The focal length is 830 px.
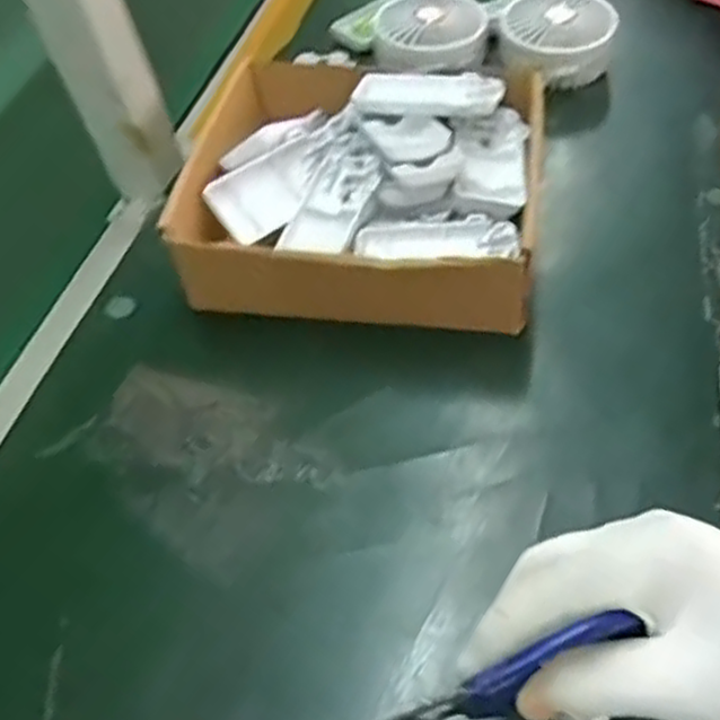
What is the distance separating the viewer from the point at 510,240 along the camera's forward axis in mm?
480

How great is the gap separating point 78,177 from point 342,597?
442 millimetres

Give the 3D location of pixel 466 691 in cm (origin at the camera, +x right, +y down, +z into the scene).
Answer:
(3.8, 11.6, 29.1)

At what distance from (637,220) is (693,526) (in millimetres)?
296

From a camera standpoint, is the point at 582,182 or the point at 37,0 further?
the point at 582,182

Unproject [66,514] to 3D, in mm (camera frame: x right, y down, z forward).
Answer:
(-154, 81, 453)

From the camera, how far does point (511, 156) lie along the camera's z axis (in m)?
0.537

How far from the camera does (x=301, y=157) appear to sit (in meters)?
0.540

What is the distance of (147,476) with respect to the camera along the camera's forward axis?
46.3cm

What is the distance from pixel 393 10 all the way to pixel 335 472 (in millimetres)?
379

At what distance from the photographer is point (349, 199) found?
0.522m

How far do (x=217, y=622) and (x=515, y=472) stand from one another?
0.170m

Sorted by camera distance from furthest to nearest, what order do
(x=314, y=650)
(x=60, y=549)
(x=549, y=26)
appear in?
(x=549, y=26) > (x=60, y=549) > (x=314, y=650)

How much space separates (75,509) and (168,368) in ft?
0.319

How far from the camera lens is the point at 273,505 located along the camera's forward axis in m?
0.443

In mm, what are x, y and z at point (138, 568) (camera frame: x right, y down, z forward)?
(-112, 106, 434)

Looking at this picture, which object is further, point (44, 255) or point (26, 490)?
point (44, 255)

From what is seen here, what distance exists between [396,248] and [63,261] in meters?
0.336

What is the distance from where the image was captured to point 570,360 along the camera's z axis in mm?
486

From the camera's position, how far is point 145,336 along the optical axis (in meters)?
0.521

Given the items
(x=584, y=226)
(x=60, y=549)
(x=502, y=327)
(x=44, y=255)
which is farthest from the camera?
(x=44, y=255)

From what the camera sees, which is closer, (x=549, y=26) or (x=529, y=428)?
(x=529, y=428)

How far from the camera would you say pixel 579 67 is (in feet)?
2.022
